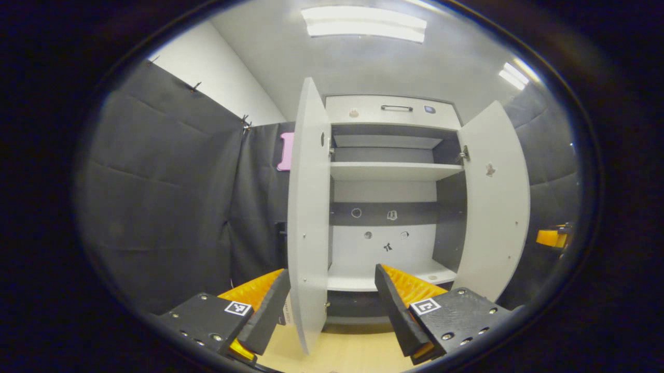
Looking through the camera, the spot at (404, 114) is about 38 cm away.
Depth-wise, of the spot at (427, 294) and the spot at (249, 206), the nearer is the spot at (427, 294).
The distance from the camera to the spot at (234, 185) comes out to 82 cm.
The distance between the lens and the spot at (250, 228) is 78 cm.
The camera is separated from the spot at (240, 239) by 78 cm.
